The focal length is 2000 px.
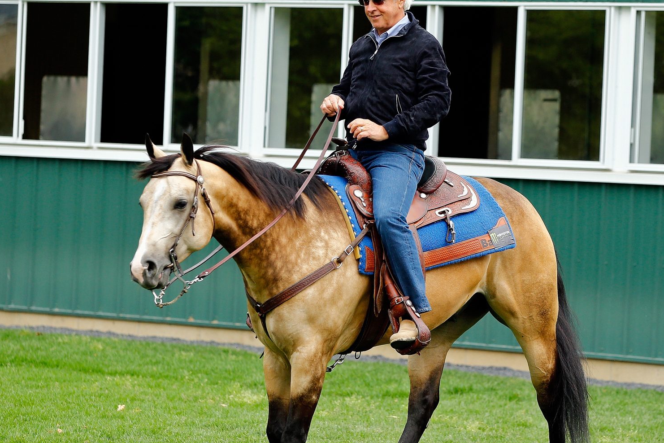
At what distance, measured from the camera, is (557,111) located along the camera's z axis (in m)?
21.4

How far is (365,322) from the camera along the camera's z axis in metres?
11.2

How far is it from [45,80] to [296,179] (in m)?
13.5

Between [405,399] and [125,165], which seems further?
[125,165]

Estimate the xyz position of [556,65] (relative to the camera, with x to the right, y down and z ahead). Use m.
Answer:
(2.39, -1.66, 21.31)

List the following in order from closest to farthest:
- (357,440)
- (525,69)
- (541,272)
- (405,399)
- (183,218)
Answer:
(183,218)
(541,272)
(357,440)
(405,399)
(525,69)

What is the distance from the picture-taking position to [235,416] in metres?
16.0

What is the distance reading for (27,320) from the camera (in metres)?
23.7

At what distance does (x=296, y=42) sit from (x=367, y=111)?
11564 millimetres

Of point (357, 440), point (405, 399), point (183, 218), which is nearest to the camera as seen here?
point (183, 218)

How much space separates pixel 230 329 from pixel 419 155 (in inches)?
447

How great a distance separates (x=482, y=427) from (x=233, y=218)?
256 inches

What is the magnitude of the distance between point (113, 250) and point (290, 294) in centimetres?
1314

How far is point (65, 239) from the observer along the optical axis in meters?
23.5

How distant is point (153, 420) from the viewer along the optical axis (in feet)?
50.4

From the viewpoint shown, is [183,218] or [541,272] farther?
[541,272]

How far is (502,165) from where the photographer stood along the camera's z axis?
21447 mm

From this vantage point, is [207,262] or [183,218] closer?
[183,218]

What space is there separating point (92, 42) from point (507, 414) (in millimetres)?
8403

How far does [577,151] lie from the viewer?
21196 mm

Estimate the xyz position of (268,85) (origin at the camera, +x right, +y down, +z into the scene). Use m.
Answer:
(-0.72, -1.55, 22.70)

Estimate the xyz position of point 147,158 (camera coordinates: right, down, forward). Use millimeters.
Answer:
(-2046, -695, 22088)

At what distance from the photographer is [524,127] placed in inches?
851
